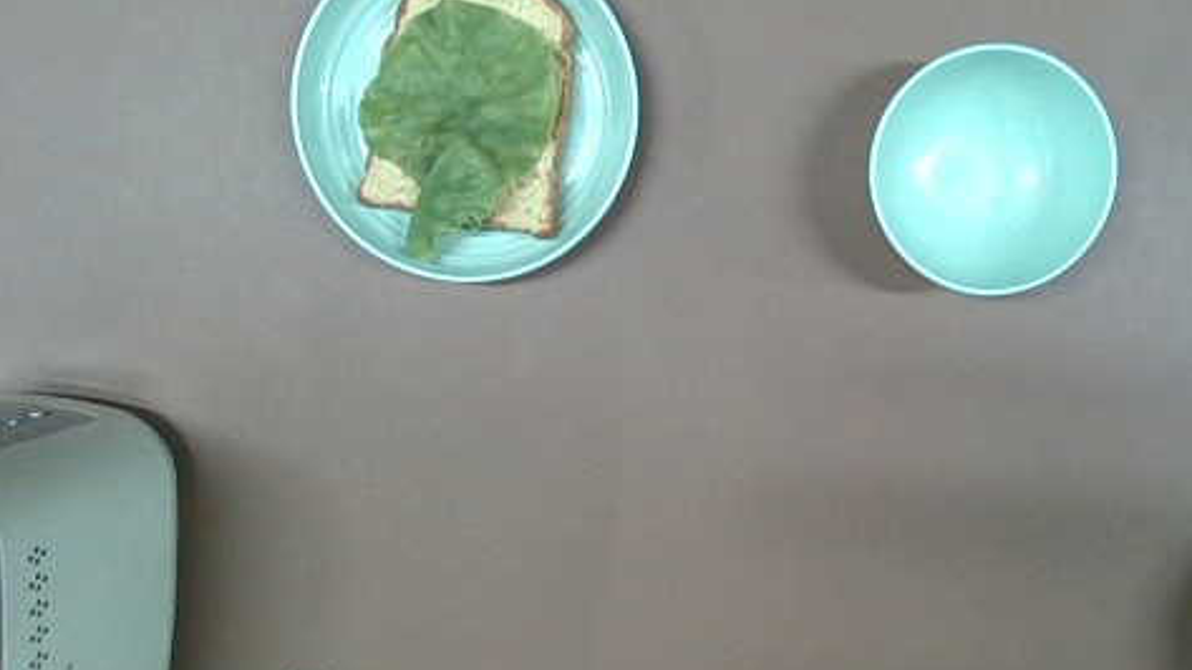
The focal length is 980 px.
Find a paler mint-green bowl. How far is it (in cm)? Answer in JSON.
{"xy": [994, 167], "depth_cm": 57.3}
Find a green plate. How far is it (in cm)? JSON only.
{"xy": [349, 28], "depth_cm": 56.5}
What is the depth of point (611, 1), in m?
0.57
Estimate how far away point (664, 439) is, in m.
0.60
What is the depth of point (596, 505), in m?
0.61
